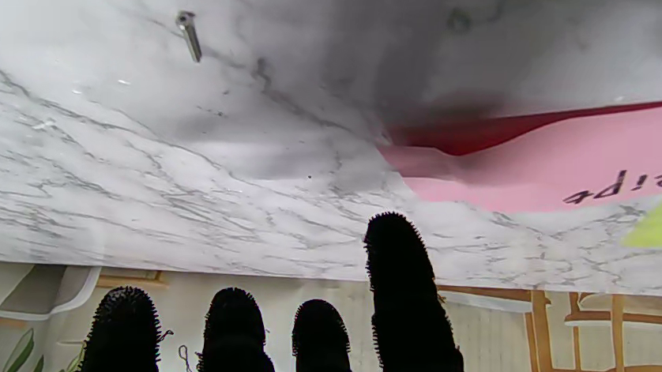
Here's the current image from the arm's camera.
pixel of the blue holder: not in view
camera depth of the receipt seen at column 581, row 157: 14.1 centimeters
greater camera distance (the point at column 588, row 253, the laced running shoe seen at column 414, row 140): not found
